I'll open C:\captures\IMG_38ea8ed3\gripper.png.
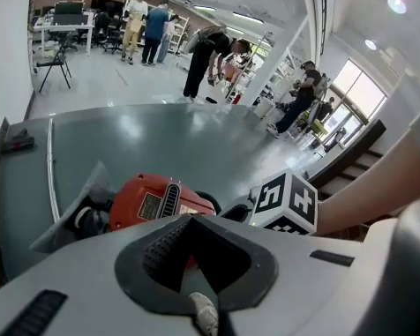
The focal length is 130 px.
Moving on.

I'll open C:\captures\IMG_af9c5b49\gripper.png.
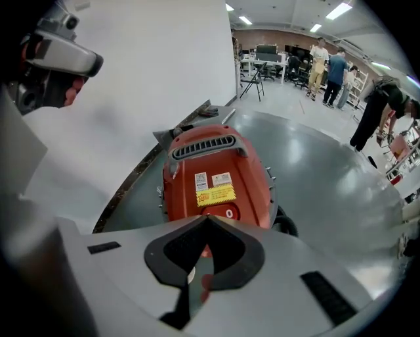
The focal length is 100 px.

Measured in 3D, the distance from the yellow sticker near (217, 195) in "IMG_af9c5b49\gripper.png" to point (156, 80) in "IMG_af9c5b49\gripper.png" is 93 centimeters.
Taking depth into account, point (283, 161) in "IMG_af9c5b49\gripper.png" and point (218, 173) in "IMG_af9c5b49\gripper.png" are 67 centimeters apart.
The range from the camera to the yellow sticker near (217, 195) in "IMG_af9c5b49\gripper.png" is 16 centimeters.
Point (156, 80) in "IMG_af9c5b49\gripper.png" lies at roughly 57 centimeters from the camera.
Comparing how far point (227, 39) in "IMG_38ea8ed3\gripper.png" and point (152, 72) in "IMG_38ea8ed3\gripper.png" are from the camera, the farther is point (152, 72) in "IMG_38ea8ed3\gripper.png".
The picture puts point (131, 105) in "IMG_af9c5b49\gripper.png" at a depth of 52 centimeters.
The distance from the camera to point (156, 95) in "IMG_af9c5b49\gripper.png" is 64 centimeters.
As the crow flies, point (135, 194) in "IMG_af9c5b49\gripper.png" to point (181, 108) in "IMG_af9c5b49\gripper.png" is 89 centimeters.
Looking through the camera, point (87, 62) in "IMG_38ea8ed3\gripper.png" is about 157 centimeters away.
